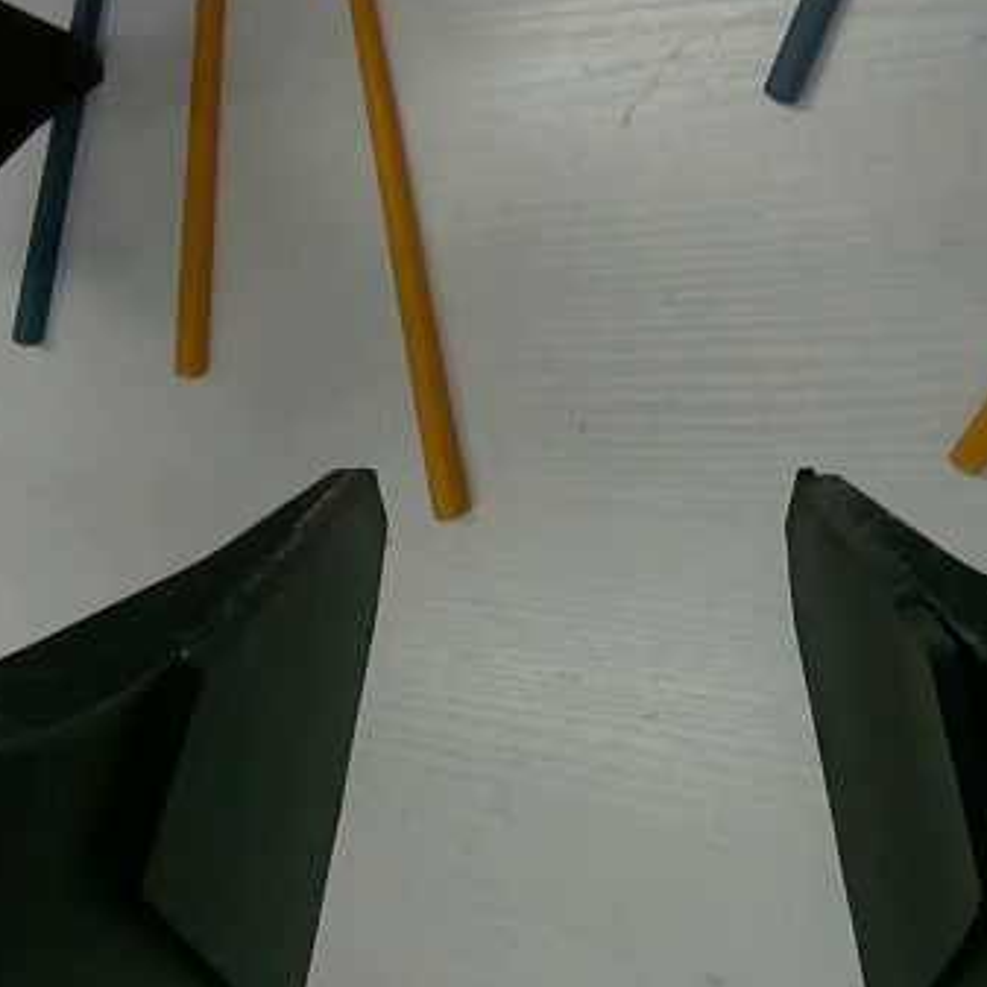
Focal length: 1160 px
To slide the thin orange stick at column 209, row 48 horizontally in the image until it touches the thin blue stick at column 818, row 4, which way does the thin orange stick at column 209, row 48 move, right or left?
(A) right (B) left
A
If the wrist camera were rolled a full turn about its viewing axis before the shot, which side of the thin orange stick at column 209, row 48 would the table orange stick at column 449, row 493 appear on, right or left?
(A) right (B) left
A
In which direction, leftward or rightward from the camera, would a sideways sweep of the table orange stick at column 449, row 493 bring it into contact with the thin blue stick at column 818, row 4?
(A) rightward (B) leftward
A
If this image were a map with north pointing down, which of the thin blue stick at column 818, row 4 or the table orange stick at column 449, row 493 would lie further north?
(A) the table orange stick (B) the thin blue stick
A
